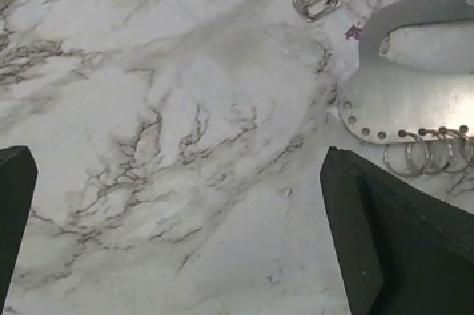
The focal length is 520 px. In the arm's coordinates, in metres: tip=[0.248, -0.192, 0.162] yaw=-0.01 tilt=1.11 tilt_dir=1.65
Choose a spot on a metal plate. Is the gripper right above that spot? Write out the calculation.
Metal plate: pixel (389, 97)
Where the gripper would land: (235, 188)
Error right in the image ≈ 0.086 m
Error up in the image ≈ 0.049 m
Image right, in the arm's axes = (cos(yaw), sin(yaw)) = (cos(-0.01), sin(-0.01)) = (1.000, -0.010)
Image up, in the arm's axes = (-sin(yaw), cos(yaw)) = (0.010, 1.000)
Move = error right * image right + error up * image up = 0.086 * (1.000, -0.010) + 0.049 * (0.010, 1.000) = (0.086, 0.048) m
Target = tip + move = (0.248, -0.192) + (0.086, 0.048) = (0.334, -0.144) m
Length of the move = sqrt(0.086^2 + 0.048^2) = 0.098 m
Lined up (within 0.02 m)? 0.098 >= 0.02, so no
